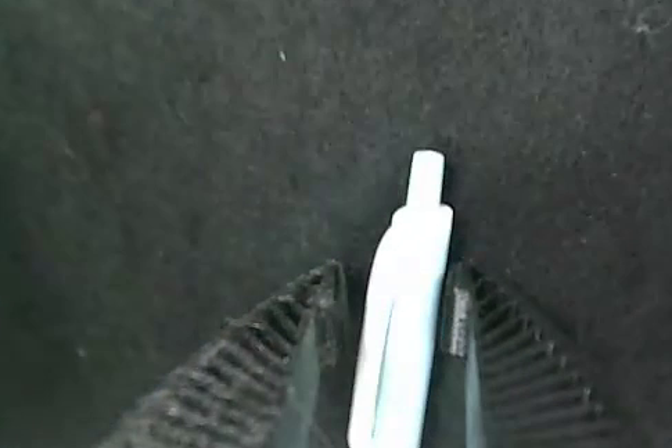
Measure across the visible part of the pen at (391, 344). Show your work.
Actual span: about 1.4 cm
Opposite edges: (361, 340), (432, 350)
Apparent span = sqrt((432 - 361)^2 + (350 - 340)^2) = 72 px
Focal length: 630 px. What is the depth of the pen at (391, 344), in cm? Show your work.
Depth = focal length * actual span / apparent span = 630 * 1.4 / 72 = 12.2 cm
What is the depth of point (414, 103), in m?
0.120
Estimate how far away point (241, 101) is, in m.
0.119
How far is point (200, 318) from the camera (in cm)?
13.2
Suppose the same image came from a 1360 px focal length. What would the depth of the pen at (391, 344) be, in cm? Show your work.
Depth = focal length * actual span / apparent span = 1360 * 1.4 / 72 = 26.4 cm
